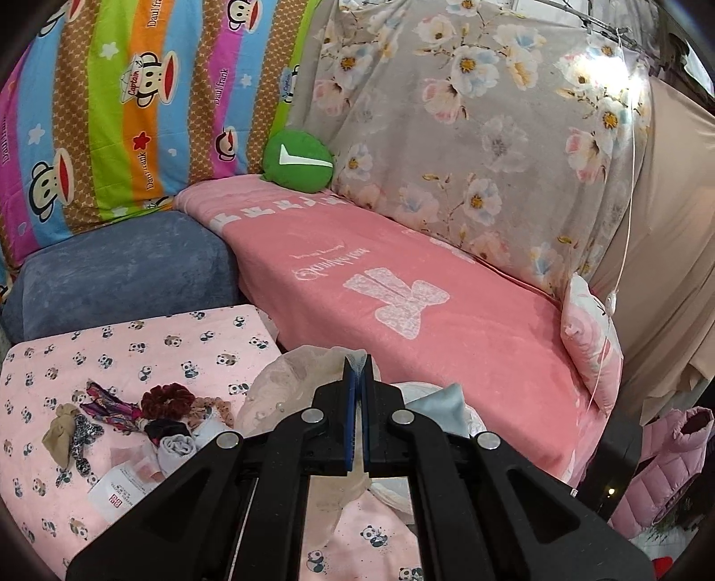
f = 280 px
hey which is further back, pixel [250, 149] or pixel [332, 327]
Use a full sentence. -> Of pixel [250, 149] and pixel [332, 327], the one sitting further away is pixel [250, 149].
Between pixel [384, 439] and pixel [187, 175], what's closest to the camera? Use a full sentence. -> Between pixel [384, 439] and pixel [187, 175], the one closer to the camera is pixel [384, 439].
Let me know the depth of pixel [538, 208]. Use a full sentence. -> The distance from the camera to pixel [538, 208] is 82.1 centimetres.
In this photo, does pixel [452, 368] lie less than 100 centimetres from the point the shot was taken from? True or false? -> true
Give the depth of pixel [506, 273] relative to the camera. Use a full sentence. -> The estimated depth of pixel [506, 273] from the camera is 100.2 centimetres.
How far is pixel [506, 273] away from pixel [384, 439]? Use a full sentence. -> Going straight from pixel [506, 273] to pixel [384, 439] covers 110.5 centimetres.
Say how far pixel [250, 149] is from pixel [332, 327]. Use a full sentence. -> The estimated distance from pixel [332, 327] to pixel [250, 149] is 96.2 centimetres.
